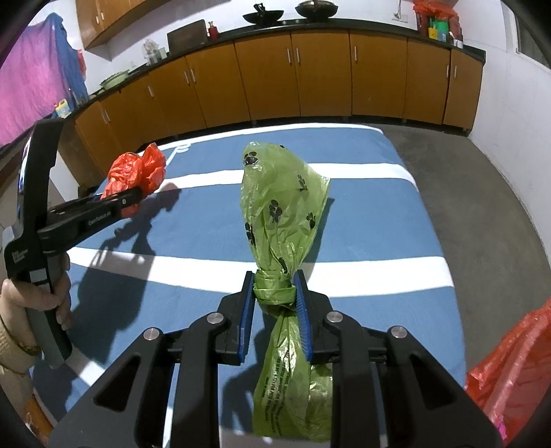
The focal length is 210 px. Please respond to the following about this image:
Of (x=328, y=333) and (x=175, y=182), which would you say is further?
(x=175, y=182)

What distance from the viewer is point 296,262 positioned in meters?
0.128

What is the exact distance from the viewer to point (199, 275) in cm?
16.9

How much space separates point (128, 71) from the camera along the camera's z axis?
1.478 metres

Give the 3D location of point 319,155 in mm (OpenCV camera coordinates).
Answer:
(57, -87, 259)

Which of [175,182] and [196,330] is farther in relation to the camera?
[175,182]

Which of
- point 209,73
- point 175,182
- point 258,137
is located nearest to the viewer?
point 175,182

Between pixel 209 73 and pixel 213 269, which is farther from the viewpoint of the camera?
pixel 209 73

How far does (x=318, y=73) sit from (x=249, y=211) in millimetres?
1445

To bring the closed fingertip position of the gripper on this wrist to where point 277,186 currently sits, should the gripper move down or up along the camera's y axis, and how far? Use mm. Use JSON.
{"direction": "up", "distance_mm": 63}

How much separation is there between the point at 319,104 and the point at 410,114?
2.361 ft

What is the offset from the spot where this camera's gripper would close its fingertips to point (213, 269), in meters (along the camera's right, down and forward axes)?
(-0.053, 0.002, 0.042)

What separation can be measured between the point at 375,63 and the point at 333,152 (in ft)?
4.449

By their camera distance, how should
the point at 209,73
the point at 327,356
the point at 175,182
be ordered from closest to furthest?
the point at 327,356 → the point at 175,182 → the point at 209,73

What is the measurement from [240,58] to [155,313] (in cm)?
153.4

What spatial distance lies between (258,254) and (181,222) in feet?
0.433

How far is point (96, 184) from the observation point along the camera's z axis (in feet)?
4.515

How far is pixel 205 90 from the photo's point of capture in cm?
129.6

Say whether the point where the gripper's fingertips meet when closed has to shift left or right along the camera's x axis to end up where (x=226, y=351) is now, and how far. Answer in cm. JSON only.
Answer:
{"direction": "left", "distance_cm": 1.8}

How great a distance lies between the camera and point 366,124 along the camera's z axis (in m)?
1.348

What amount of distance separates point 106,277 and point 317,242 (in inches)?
9.09

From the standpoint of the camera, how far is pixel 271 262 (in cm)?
12.1

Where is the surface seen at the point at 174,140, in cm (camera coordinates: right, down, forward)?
(-91.9, -76.6, 167.7)

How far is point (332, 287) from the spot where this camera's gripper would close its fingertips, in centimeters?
4.4

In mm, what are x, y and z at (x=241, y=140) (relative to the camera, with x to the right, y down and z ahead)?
(-55, -134, 321)

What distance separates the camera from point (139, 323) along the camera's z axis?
142mm

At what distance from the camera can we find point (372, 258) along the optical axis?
0.154 m
